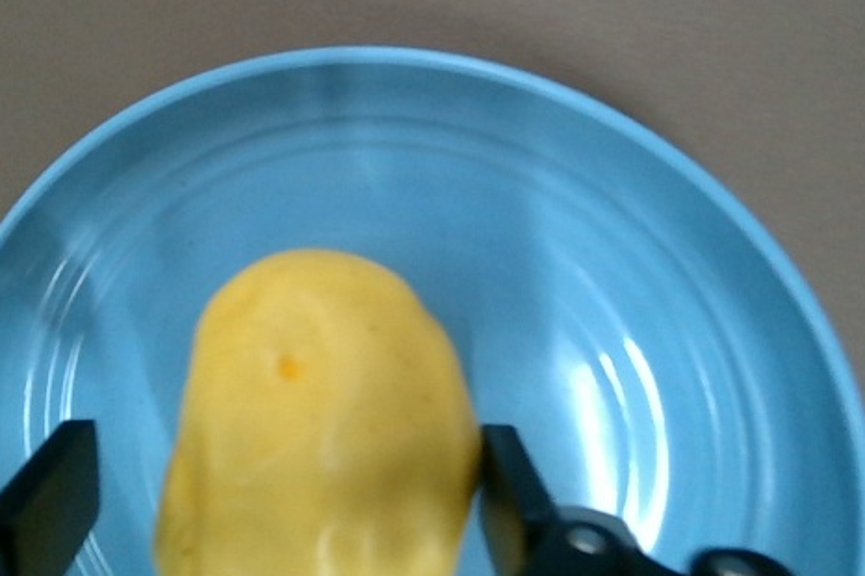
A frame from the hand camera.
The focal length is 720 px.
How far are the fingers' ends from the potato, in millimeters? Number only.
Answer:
45
